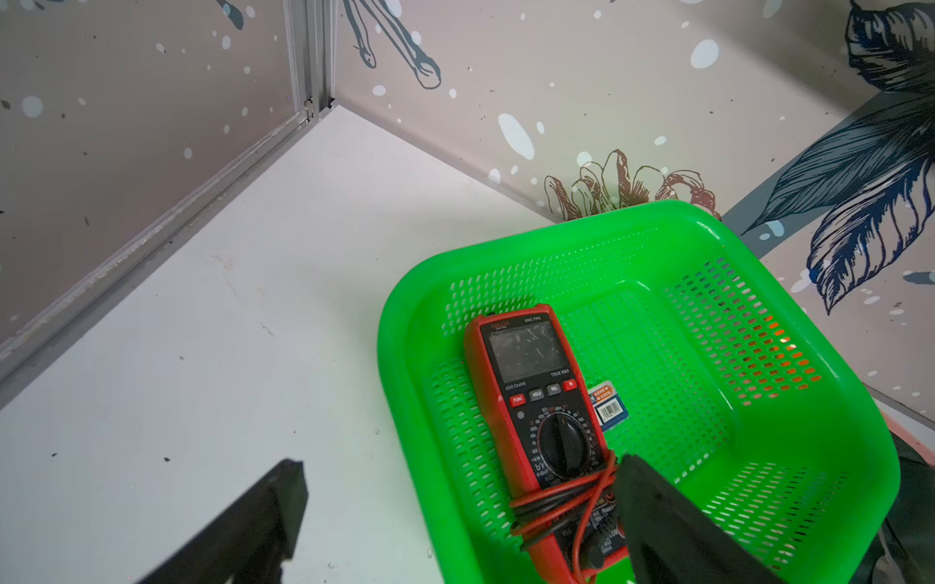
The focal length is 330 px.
Sideways, where's the bright green basket at (x=682, y=354) compared to the fingertips? Measure in cm. Answer in a sentence. -> I'd say 24.9 centimeters to the right.
Find the left/right offset of the red multimeter at (x=532, y=395) relative to the tips of the gripper. Measure in cm. Tell me briefly. -> Best guess: 5.2 centimeters to the right.
gripper pushed 50 centimeters where it points... still short of the bright green basket at (x=682, y=354)? Yes or no? -> no
